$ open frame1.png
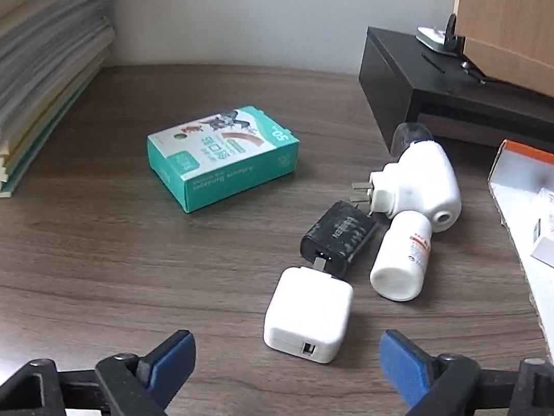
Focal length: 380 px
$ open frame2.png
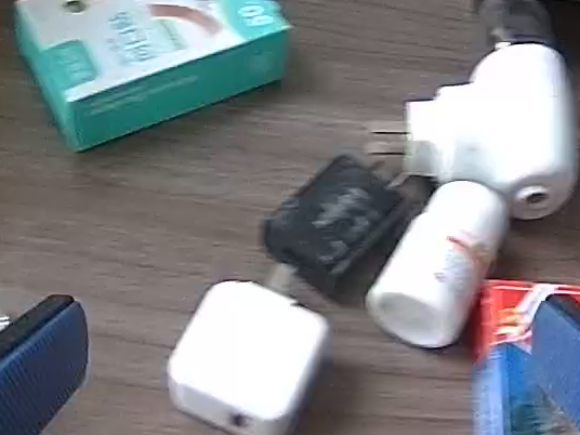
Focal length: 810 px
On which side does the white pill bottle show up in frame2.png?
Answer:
Right
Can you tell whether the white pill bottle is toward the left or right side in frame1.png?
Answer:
Right
